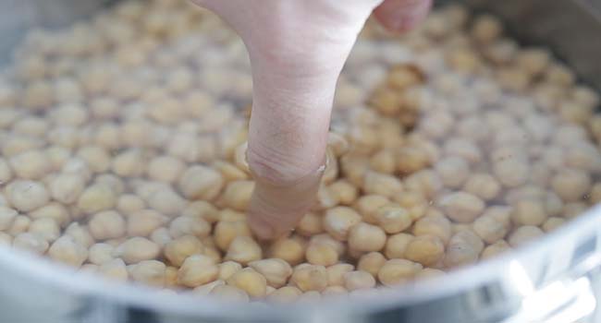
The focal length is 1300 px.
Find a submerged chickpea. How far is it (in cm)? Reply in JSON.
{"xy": [137, 250], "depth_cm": 34.7}
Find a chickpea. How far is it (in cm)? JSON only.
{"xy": [461, 206], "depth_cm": 36.4}
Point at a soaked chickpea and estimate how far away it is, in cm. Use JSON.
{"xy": [398, 271], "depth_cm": 34.1}
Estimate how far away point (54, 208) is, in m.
0.360
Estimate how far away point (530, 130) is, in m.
0.393
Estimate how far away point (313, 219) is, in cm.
36.0
